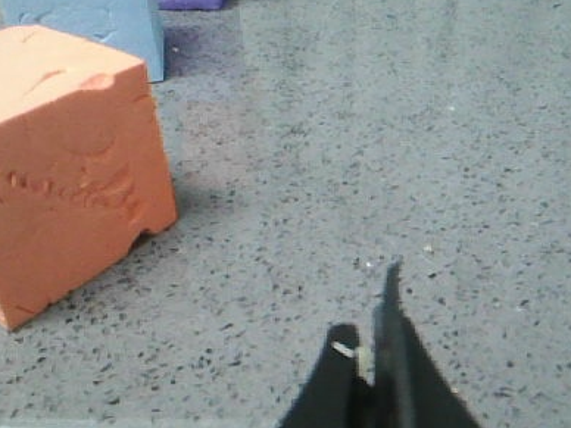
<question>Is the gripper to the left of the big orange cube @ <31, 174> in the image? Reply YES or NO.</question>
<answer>NO.</answer>
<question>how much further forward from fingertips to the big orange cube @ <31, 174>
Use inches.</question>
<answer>Approx. 3.3 inches.</answer>
